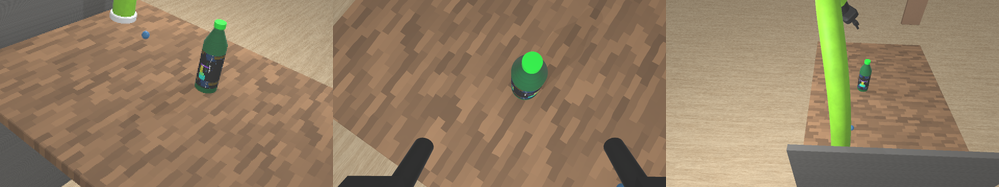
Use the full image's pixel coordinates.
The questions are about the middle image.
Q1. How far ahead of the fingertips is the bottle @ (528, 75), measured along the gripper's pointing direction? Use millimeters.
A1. I'd say 246 mm.

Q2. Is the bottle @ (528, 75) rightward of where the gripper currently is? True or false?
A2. true

